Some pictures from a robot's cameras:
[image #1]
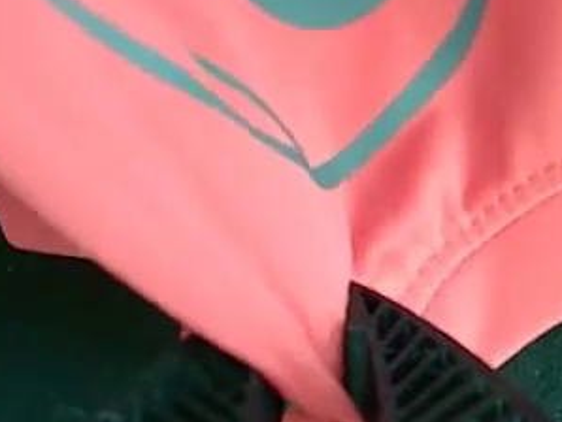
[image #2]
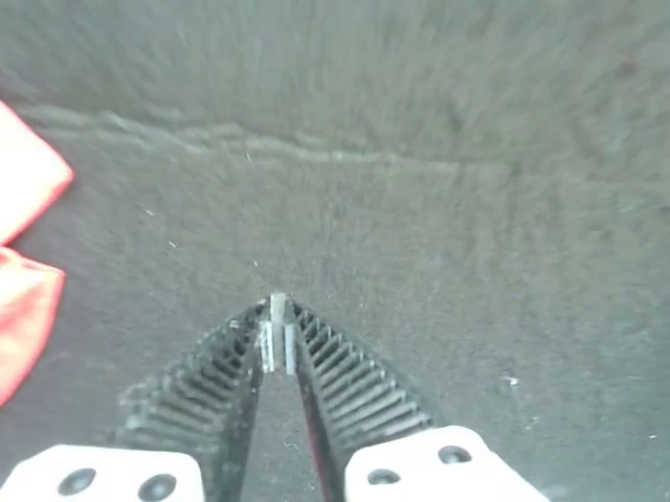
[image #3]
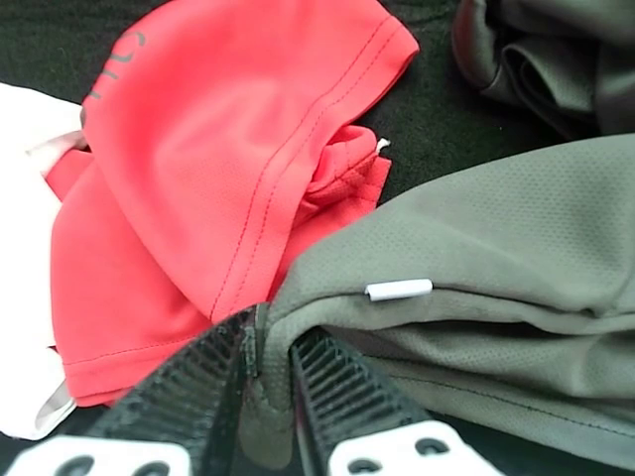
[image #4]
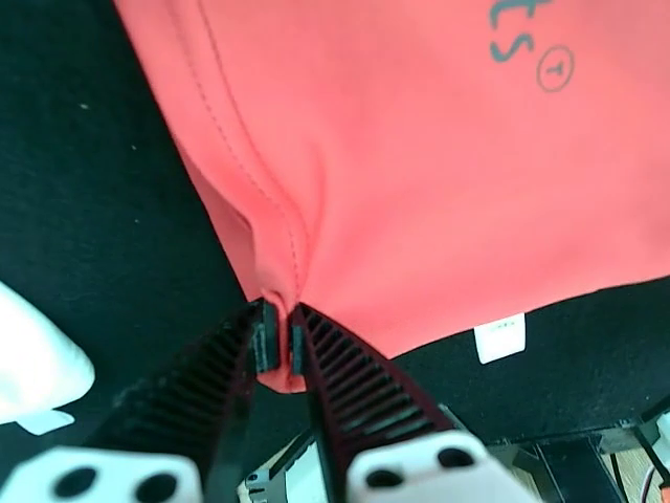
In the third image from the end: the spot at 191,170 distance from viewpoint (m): 0.212
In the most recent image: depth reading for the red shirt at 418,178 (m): 0.164
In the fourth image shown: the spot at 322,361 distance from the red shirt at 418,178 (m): 0.082
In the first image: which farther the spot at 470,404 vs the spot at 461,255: spot at 461,255
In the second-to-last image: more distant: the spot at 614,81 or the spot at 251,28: spot at 251,28
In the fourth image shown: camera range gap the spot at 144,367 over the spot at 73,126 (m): 0.054
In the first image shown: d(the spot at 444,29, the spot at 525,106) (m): 0.022
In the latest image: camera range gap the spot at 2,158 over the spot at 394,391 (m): 0.053
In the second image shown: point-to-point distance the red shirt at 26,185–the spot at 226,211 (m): 0.087
